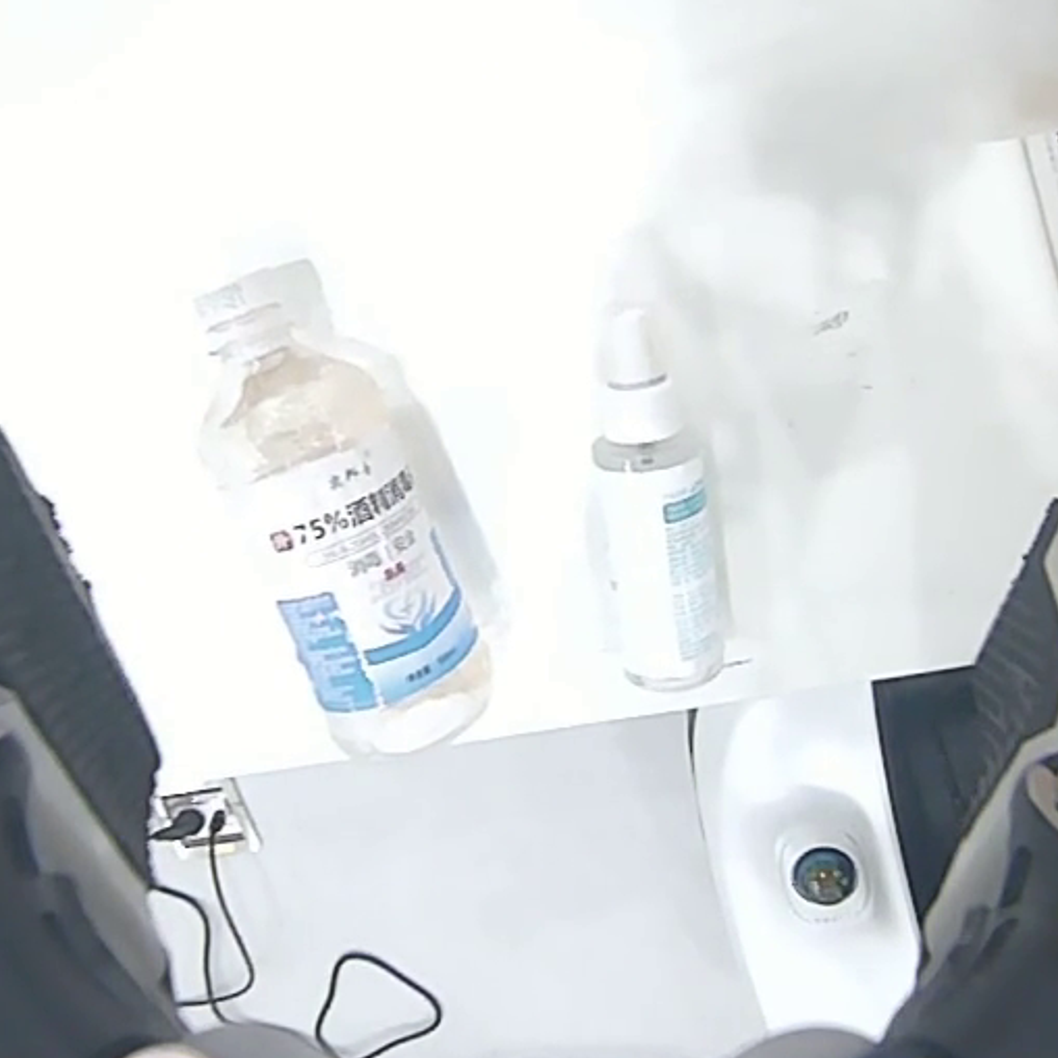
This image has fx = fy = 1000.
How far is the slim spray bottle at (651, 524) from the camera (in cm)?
36.2
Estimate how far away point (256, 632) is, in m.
0.421
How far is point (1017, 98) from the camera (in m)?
0.320
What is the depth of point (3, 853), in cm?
7.9
